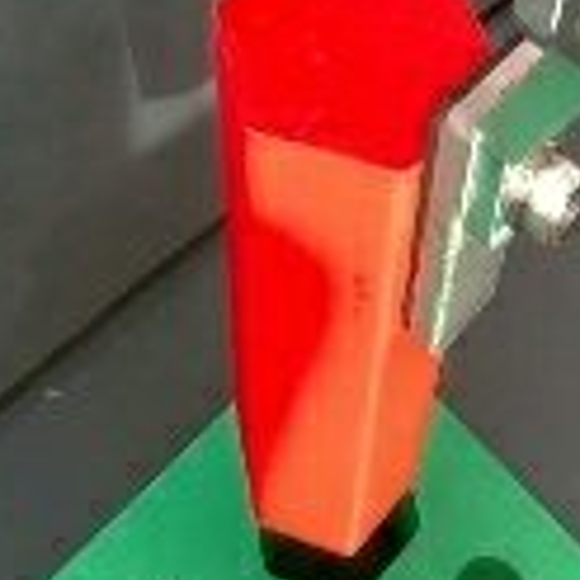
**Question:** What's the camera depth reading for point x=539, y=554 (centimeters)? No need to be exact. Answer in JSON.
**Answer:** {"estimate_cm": 21}

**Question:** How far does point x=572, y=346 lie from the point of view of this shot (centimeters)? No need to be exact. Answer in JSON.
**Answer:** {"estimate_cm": 31}

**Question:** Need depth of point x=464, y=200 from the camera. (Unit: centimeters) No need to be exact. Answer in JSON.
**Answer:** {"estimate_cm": 11}

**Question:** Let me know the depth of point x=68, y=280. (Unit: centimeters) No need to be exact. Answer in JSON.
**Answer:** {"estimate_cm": 33}

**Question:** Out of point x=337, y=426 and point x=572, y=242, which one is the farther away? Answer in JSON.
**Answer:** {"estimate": "point x=572, y=242"}

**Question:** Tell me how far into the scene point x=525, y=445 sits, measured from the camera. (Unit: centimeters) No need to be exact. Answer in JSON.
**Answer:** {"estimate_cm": 29}

